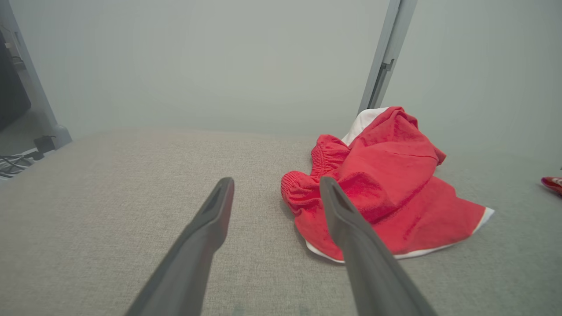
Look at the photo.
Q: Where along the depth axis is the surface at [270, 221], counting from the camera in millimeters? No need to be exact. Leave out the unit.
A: 226
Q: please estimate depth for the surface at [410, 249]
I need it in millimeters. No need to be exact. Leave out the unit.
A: 199
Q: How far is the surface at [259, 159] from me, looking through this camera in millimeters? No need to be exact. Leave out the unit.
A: 333
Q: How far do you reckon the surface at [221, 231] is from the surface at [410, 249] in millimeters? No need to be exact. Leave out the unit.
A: 197
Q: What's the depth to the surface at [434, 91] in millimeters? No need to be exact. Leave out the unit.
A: 696
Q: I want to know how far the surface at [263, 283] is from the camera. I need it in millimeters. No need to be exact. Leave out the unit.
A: 172
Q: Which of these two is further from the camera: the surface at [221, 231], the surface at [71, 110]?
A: surface at [71, 110]
